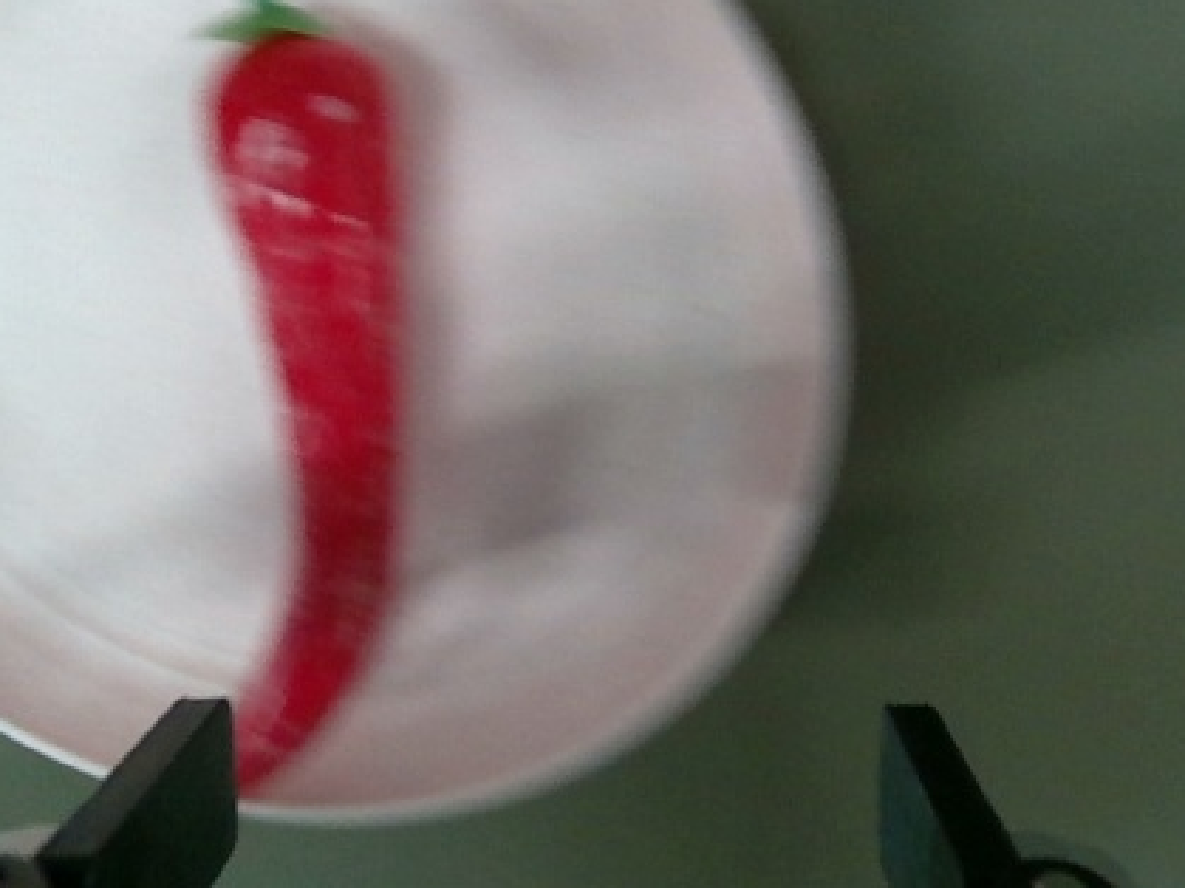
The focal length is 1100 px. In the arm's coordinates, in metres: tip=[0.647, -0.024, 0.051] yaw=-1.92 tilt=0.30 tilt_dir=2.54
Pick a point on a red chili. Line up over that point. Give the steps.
Red chili: pixel (304, 137)
Spot straight below the gripper: (594, 551)
Gap right in the picture ≈ -0.038 m
Gap up in the picture ≈ 0.084 m
Picture right, in the arm's axes = (cos(yaw), sin(yaw)) = (cos(-1.92), sin(-1.92)) = (-0.342, -0.940)
Picture up, in the arm's axes = (-sin(yaw), cos(yaw)) = (0.940, -0.342)
Move = gap right × picture right + gap up × picture up = -0.038 × (-0.342, -0.940) + 0.084 × (0.940, -0.342) = (0.092, 0.007) m
New position = tip + move = (0.647, -0.024) + (0.092, 0.007) = (0.739, -0.017) m
Distance to move = √(0.092² + 0.007²) = 0.092 m
Lined up already (within 0.02 m)? 0.092 ≥ 0.02, so no
